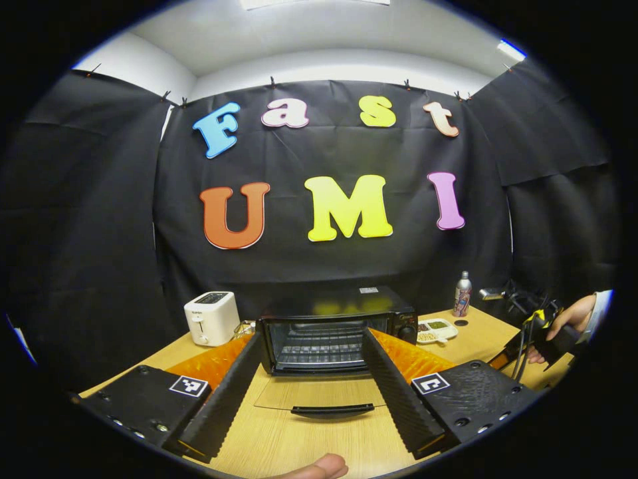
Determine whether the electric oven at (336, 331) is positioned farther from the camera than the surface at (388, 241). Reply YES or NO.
NO
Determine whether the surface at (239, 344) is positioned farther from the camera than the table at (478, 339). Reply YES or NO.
NO
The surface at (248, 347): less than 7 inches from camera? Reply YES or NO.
YES
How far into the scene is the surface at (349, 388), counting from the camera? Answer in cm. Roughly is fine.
~35 centimeters
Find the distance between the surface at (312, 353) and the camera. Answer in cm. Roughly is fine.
~45 centimeters
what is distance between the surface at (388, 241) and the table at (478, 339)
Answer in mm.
~559 millimeters
